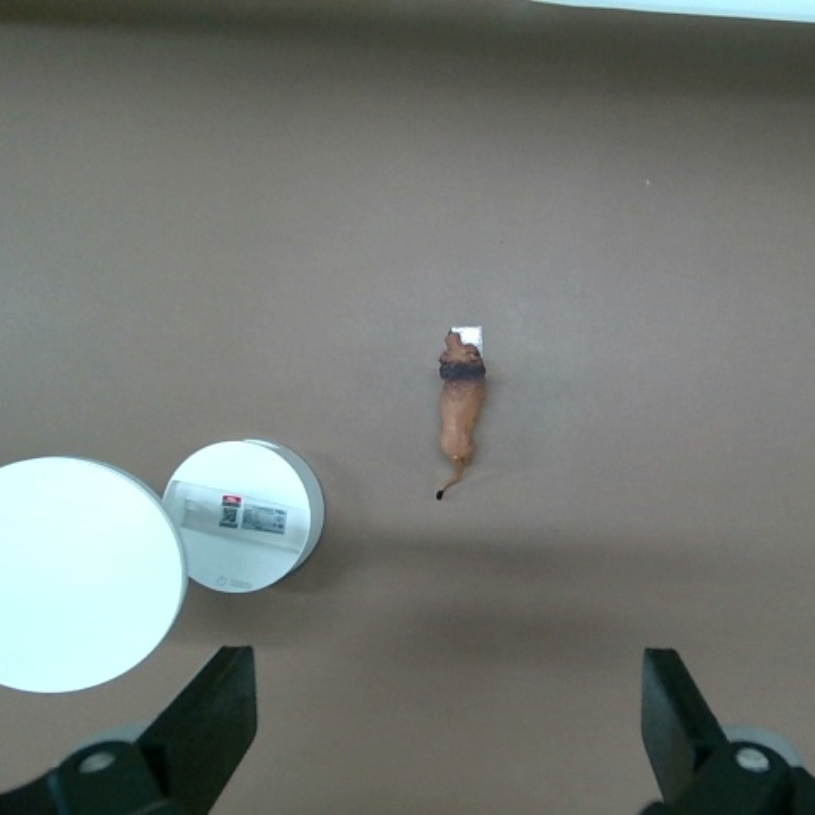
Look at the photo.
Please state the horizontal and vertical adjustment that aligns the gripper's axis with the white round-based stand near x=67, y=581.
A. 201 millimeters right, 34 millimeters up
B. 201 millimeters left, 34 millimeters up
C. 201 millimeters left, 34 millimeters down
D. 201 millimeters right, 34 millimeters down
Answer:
C
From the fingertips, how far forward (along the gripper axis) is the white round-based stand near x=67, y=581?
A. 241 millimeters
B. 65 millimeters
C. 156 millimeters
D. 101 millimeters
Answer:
C
